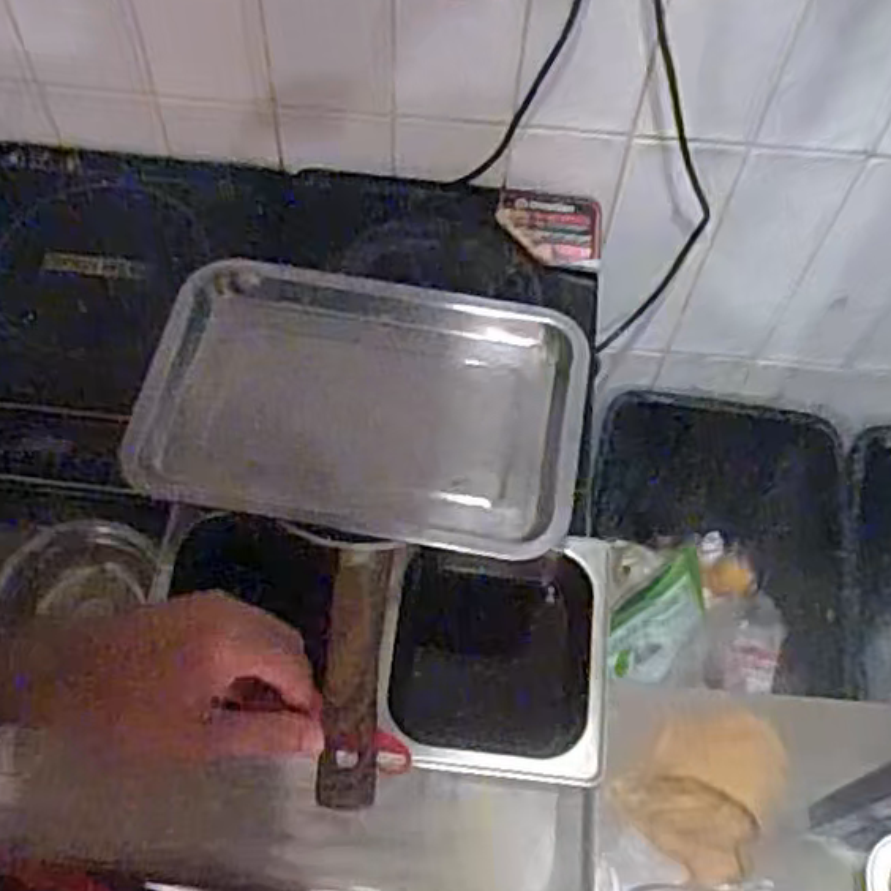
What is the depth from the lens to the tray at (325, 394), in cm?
74.0
